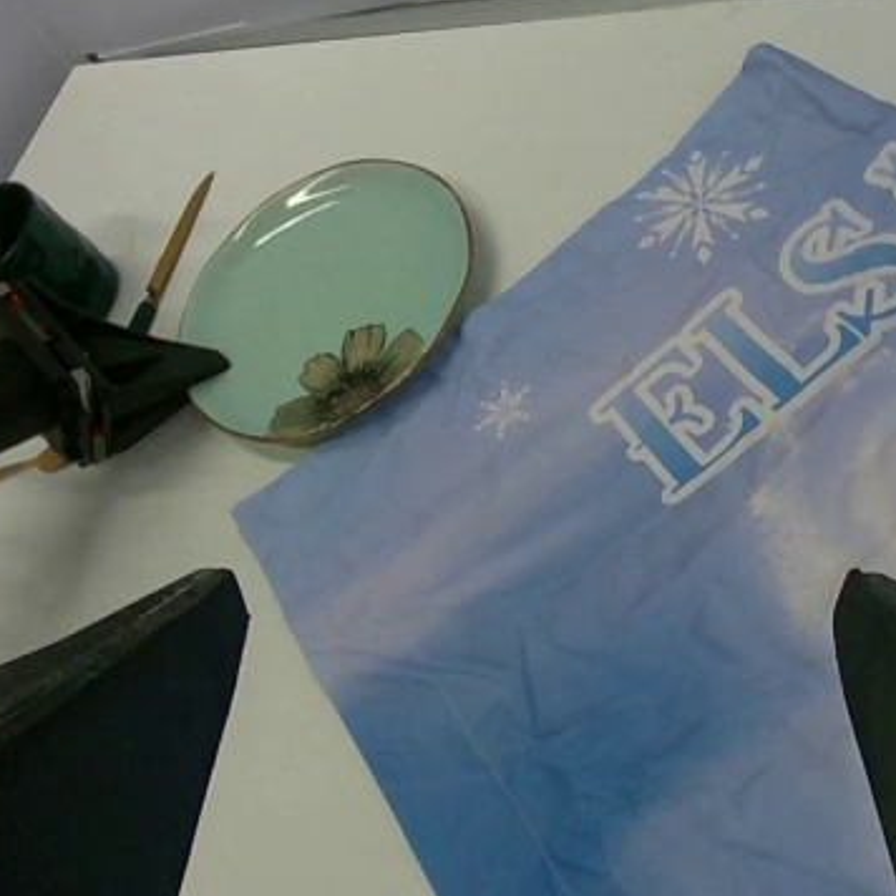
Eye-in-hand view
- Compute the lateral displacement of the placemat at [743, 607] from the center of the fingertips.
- right: 8.8 cm
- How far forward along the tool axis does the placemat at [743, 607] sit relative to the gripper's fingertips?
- 14.2 cm
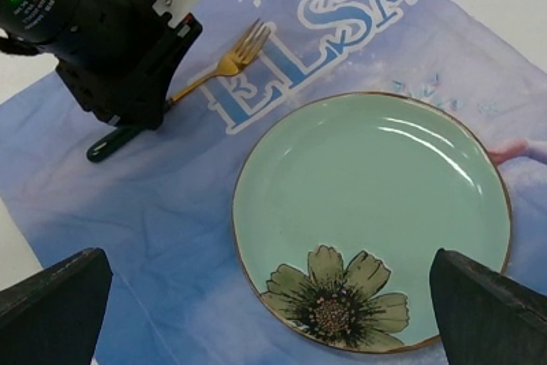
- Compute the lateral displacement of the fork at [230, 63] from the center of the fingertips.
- left: 3.4 cm
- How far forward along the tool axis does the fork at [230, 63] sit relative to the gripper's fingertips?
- 31.0 cm
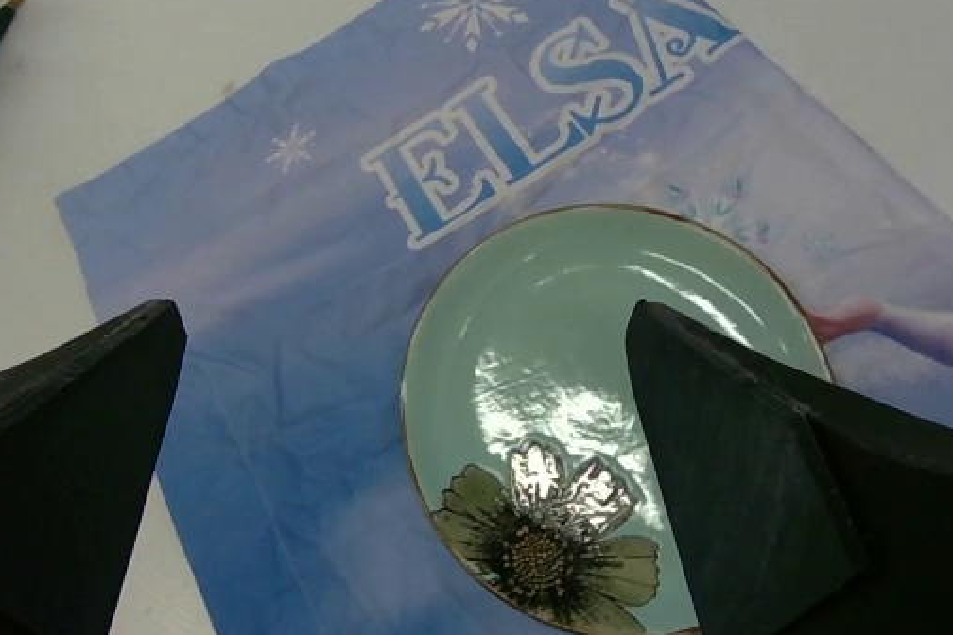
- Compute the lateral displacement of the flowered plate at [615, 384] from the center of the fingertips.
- right: 10.3 cm
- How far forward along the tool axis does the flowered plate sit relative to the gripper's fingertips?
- 9.1 cm
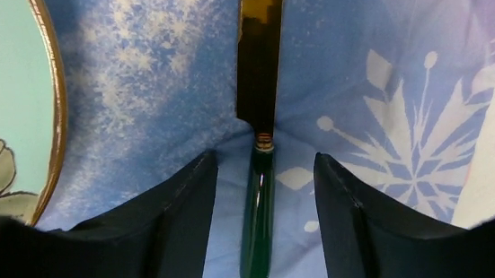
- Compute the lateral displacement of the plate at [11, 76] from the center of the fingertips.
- left: 8.3 cm
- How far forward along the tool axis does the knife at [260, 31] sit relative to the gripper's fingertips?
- 2.4 cm
